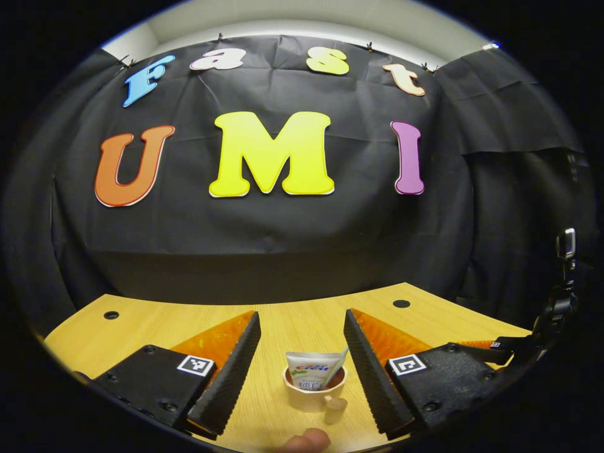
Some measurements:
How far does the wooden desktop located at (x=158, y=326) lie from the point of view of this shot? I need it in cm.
About 32.8cm

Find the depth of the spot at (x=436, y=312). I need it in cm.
About 39.8cm

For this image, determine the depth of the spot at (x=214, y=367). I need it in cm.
About 6.1cm

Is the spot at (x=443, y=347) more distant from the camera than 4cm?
Yes

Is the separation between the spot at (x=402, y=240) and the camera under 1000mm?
Yes

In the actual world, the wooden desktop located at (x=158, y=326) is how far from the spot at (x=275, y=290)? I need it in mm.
About 341mm

